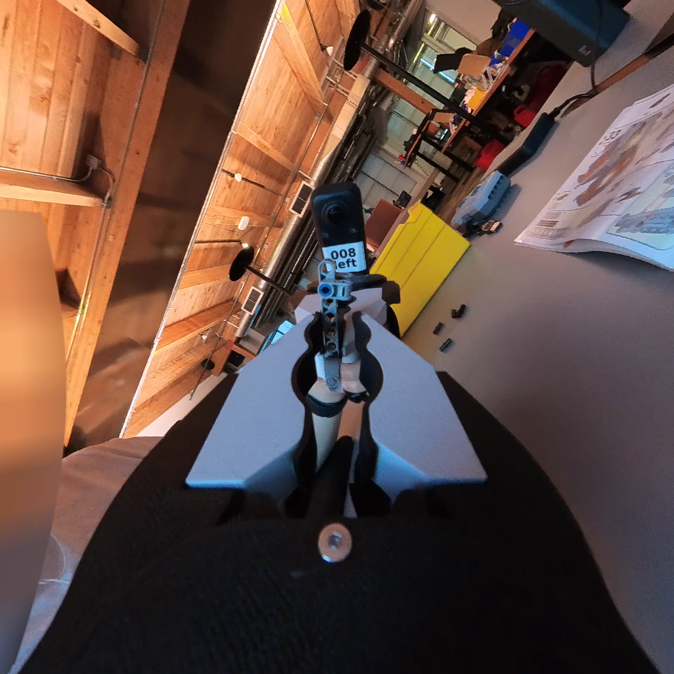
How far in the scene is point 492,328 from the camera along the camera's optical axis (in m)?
0.246

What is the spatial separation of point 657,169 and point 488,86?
12.126ft

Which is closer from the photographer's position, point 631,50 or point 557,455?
point 557,455

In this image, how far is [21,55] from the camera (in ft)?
6.459

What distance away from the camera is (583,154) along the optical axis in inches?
10.70

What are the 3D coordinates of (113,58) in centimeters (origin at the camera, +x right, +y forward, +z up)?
(-182.0, 243.1, 227.7)

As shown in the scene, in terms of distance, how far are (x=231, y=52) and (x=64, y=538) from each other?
3.783m

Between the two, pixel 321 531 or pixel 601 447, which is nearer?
pixel 321 531

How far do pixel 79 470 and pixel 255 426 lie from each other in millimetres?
419

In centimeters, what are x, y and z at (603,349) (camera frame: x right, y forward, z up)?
(13.1, 14.0, -0.6)

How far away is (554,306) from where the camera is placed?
0.190 m

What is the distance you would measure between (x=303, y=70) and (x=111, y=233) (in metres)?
3.795

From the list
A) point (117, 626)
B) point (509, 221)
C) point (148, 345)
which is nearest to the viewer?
point (117, 626)

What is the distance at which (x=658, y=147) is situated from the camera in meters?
0.154

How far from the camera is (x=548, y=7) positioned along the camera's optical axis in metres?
0.368

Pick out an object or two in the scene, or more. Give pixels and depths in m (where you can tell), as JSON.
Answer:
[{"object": "blue pin", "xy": [324, 291], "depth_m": 0.139}, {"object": "yellow bin", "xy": [421, 255], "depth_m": 0.447}, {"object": "grey perforated beam", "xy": [329, 327]}, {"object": "open instruction booklet", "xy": [624, 195], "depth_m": 0.154}, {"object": "grey table", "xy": [557, 368], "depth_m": 0.160}]

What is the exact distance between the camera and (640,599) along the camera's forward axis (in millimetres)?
84

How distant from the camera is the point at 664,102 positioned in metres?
0.198
